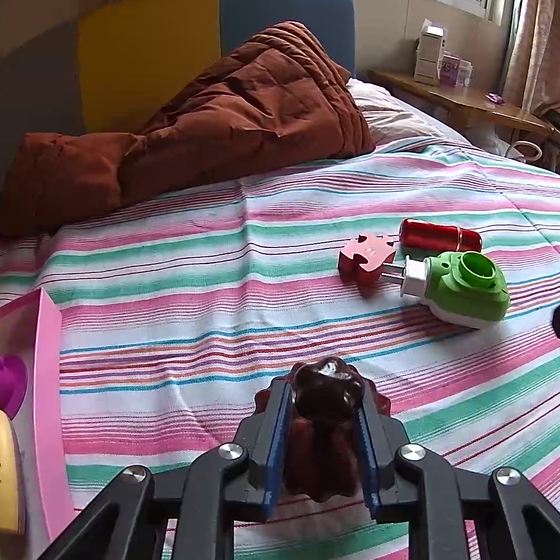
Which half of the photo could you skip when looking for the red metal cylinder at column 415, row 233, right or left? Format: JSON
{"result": "left"}
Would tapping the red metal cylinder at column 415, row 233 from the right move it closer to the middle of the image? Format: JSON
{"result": "yes"}
